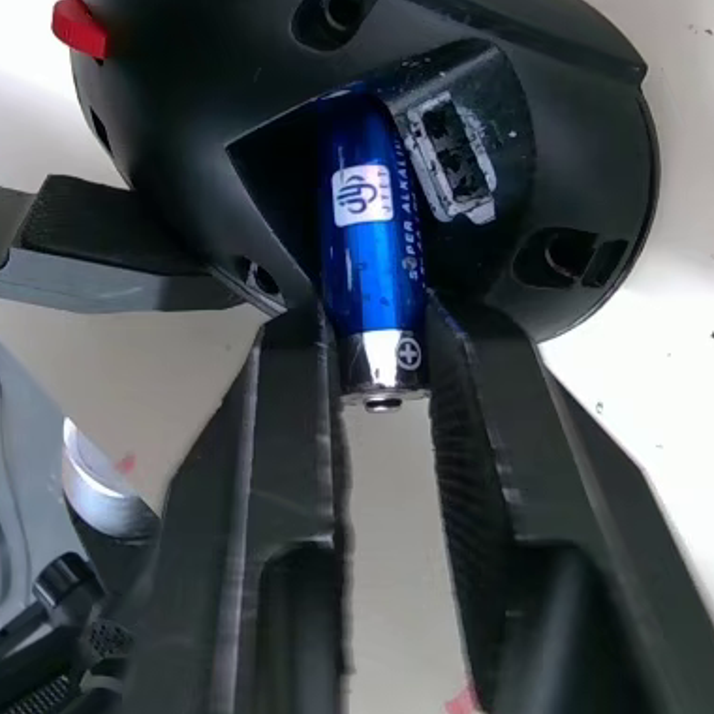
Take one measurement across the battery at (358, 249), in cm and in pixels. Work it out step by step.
Actual size ≈ 1.3 cm
Endpoints: (322, 251), (421, 246)
Size in the image = √((421 - 322)² + (251 - 246)²) = 99 px
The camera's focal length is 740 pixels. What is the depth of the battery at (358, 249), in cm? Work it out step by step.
Distance = focal length · actual size / size in the image = 740 · 1.3 / 99 = 9.7 cm
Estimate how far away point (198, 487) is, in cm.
6.7
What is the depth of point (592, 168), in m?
0.09
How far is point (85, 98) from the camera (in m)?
0.13
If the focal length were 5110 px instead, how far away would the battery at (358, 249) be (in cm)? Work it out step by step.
Distance = focal length · actual size / size in the image = 5110 · 1.3 / 99 = 67.1 cm
